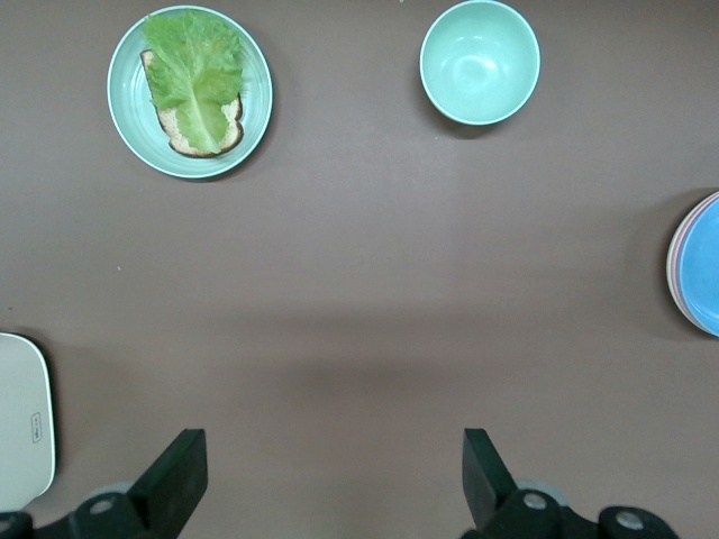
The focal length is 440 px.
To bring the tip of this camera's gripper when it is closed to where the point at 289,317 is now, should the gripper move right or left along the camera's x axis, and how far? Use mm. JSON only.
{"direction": "left", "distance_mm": 87}

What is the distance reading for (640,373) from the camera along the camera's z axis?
0.580m

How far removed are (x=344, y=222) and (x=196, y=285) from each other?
0.699 feet

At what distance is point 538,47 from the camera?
20.83 inches

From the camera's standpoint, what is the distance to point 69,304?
580 mm

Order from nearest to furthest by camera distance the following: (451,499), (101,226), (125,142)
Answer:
(125,142) < (101,226) < (451,499)

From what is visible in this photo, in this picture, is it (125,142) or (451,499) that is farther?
(451,499)

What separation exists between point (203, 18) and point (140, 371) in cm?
45.7

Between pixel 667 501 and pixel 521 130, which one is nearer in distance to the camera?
pixel 521 130

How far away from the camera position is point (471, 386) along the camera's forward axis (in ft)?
1.918

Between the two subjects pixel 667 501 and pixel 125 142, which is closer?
pixel 125 142

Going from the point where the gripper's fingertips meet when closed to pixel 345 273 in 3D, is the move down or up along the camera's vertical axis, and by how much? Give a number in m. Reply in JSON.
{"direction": "up", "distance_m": 0.063}

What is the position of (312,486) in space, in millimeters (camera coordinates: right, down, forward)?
(-70, 298, 607)

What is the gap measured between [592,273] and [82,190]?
0.672 m

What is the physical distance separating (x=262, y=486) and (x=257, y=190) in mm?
409

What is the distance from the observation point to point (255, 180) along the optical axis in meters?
0.556

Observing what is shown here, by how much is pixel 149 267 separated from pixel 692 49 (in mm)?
735

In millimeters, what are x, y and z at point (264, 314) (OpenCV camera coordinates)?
(-130, 54, 577)

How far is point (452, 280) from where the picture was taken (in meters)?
0.567

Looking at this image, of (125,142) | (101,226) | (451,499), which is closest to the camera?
(125,142)

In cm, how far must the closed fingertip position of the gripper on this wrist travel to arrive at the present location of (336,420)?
45.1

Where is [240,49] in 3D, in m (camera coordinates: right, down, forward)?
(-0.147, -0.271, 0.523)

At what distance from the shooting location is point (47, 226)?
0.567m

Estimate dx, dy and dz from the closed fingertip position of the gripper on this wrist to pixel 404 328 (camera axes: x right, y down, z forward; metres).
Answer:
(0.066, 0.009, 0.411)

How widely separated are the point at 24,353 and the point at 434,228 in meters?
0.557

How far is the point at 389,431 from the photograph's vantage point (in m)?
0.594

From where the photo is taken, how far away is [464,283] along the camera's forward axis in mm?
568
